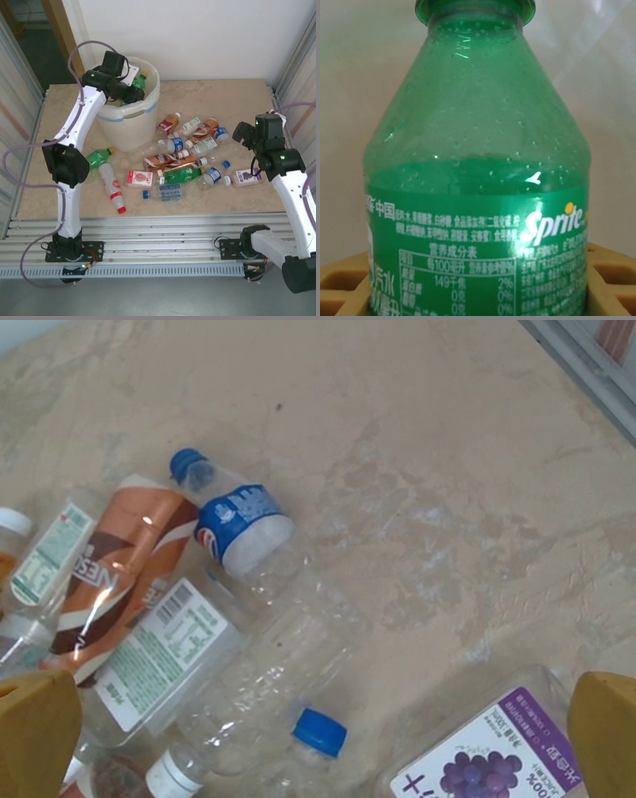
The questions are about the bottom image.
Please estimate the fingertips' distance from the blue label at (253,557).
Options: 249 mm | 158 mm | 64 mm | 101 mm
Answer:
249 mm
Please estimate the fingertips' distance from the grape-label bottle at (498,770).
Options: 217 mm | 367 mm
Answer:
217 mm
